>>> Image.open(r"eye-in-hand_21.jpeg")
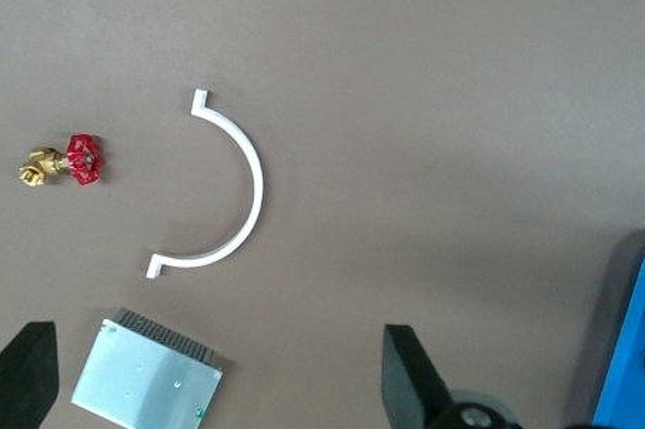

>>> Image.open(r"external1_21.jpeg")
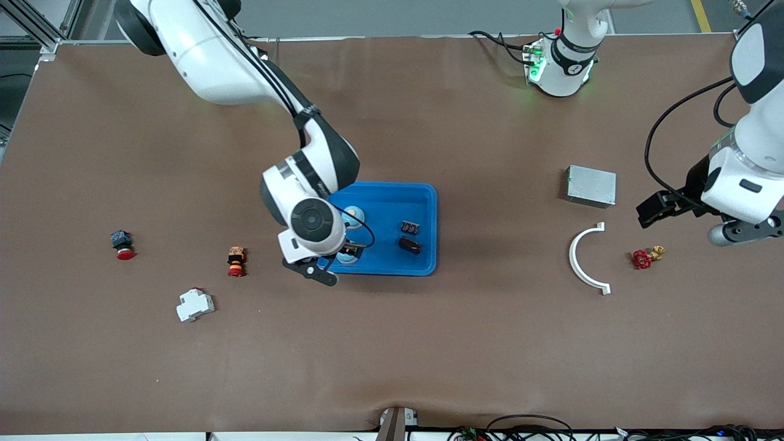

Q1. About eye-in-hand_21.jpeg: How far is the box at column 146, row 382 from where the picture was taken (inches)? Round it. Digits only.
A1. 22

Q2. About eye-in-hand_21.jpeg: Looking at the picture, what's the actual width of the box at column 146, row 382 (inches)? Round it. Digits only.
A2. 5

